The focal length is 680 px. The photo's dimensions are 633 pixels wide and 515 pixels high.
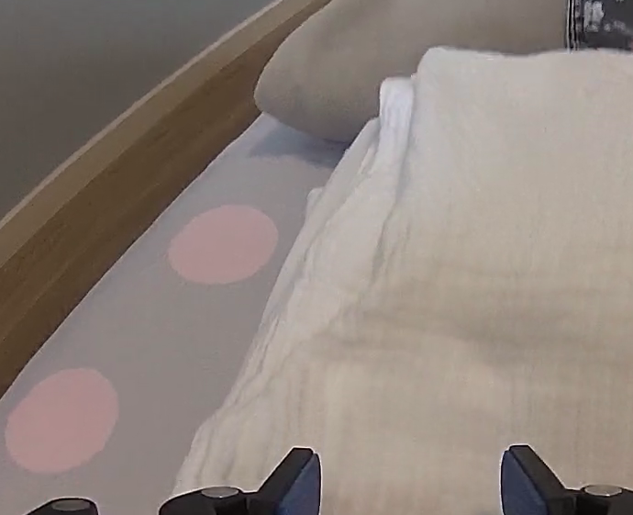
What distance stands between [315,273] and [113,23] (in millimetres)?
1274

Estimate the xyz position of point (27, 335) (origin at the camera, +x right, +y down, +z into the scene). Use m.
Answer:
(-0.502, 0.125, 1.103)

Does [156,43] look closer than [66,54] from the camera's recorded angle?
No

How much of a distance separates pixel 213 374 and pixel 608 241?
225 millimetres

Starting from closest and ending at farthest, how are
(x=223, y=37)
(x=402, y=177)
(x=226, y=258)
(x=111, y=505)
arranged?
(x=402, y=177) < (x=111, y=505) < (x=226, y=258) < (x=223, y=37)

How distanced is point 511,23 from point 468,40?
42mm

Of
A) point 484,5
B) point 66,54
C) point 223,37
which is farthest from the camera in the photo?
point 223,37

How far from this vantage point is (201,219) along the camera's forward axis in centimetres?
45.5

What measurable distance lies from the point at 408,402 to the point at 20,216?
1202mm

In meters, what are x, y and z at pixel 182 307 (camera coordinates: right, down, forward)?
(-0.080, 0.029, 0.399)

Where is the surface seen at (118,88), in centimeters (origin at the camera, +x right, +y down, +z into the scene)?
(-42.8, -36.0, 139.6)

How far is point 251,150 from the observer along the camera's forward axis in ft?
1.667

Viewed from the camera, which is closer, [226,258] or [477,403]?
[477,403]

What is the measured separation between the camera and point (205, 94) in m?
1.586

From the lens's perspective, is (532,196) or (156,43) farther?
(156,43)

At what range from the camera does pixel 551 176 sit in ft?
0.751

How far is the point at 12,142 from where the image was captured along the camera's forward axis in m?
1.192

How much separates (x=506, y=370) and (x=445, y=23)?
0.354 meters

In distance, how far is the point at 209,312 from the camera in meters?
0.393

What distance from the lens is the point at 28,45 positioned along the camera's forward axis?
116.2 centimetres

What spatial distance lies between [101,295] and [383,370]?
0.274m

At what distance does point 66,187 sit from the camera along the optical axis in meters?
1.311

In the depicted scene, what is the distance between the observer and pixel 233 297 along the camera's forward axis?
15.69 inches
